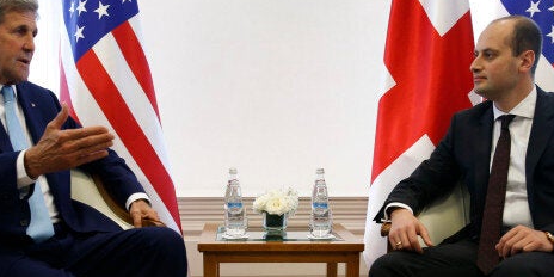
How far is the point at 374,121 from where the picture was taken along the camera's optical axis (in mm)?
3785

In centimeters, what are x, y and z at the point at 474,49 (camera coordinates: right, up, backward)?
(87, 39, -301)

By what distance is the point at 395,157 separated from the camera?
10.3 ft

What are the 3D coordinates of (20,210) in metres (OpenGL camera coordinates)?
(-0.85, -0.24, -2.26)

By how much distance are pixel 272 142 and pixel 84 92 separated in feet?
3.71

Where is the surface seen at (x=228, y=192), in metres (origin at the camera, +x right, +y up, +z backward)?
(-0.20, -0.23, -2.85)

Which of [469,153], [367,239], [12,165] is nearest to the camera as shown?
[12,165]

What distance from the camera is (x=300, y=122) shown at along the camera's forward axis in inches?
148

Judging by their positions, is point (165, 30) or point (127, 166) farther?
point (165, 30)

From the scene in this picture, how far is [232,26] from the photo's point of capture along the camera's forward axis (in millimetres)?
3704

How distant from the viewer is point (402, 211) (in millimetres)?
2550

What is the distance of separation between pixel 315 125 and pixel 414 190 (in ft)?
3.75

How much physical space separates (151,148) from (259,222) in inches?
35.3

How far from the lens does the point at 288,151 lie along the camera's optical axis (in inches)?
148

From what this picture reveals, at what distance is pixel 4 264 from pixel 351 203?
6.58 ft

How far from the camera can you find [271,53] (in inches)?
146

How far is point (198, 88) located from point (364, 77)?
0.91m

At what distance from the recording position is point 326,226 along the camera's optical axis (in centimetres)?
287

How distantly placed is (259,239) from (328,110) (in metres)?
1.20

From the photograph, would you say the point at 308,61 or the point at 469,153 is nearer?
the point at 469,153

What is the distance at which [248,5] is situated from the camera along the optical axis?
12.2 ft

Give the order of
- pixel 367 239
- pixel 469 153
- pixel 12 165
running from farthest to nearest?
pixel 367 239 → pixel 469 153 → pixel 12 165

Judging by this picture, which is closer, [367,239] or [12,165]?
[12,165]
